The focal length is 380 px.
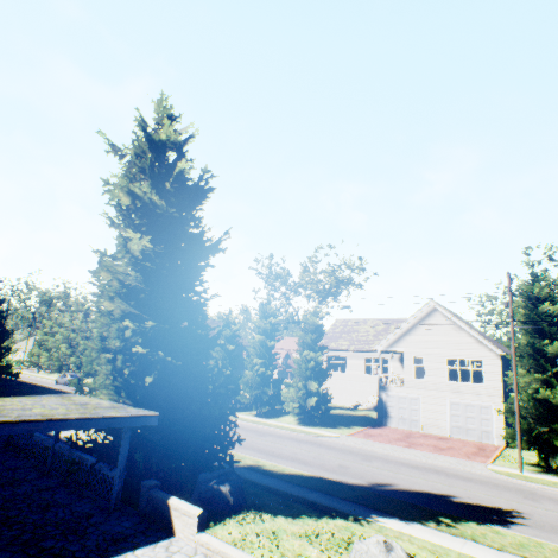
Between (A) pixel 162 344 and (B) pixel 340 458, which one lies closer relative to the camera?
(A) pixel 162 344

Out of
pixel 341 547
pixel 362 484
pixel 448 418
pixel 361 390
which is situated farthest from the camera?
pixel 361 390

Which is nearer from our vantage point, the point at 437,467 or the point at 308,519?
the point at 308,519

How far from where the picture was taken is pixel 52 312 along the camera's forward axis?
7441 centimetres

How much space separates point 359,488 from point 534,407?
47.3ft

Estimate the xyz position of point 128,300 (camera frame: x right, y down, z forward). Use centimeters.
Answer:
(-595, 87, 1500)

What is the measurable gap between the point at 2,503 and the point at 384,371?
1796 inches

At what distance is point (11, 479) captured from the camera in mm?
13984

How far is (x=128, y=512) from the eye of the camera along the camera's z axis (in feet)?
39.3

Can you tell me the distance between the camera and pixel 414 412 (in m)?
33.3

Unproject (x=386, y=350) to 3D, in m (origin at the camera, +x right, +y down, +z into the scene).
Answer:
(10.26, 6.86, 36.54)

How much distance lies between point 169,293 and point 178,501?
696 centimetres

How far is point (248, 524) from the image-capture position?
11.9 metres

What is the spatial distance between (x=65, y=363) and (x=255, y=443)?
5355 cm

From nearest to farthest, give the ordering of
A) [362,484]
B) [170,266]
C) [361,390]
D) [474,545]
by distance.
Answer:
[474,545], [170,266], [362,484], [361,390]

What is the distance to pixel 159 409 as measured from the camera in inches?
587

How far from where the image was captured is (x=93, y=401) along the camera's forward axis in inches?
483

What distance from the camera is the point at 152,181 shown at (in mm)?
14493

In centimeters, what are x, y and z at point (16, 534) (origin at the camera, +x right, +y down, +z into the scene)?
(-686, 666, 992)

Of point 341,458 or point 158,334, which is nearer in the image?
point 158,334

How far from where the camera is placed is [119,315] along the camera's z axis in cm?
1401

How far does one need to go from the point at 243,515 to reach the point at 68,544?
5061 mm

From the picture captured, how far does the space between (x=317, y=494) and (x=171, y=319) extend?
8.91 metres
